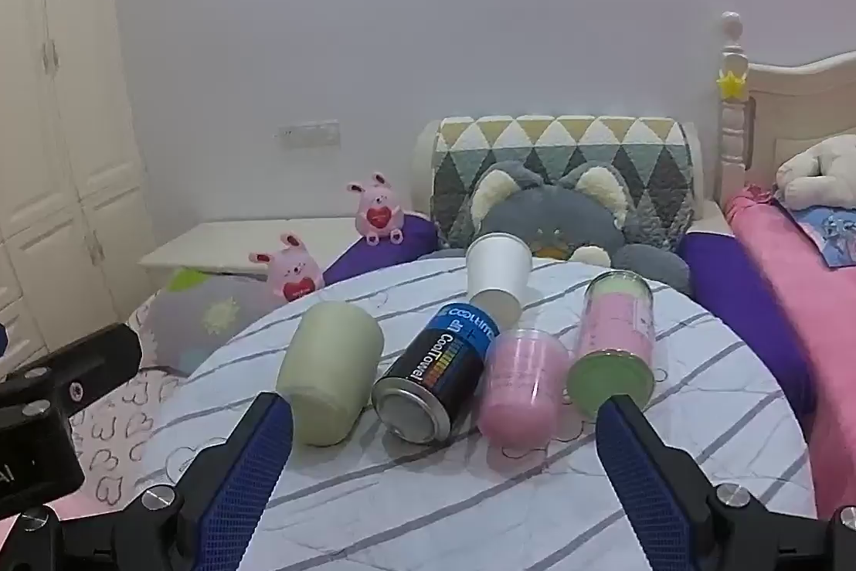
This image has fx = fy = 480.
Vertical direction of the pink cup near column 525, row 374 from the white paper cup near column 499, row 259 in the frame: down
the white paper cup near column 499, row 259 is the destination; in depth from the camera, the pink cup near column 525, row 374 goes farther
